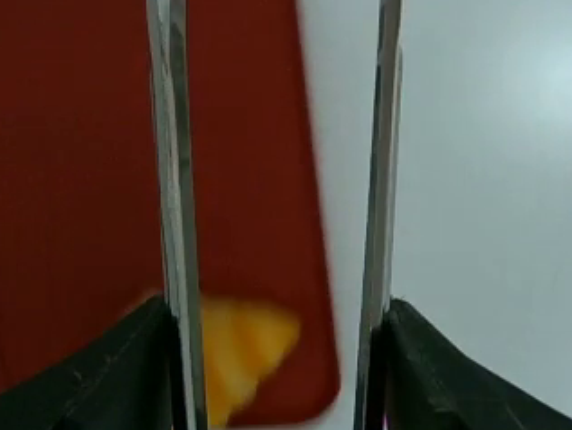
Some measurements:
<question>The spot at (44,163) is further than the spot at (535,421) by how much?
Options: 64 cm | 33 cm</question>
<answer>33 cm</answer>
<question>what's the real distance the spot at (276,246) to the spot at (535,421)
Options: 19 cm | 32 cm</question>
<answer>32 cm</answer>
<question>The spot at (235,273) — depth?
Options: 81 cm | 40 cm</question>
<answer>40 cm</answer>
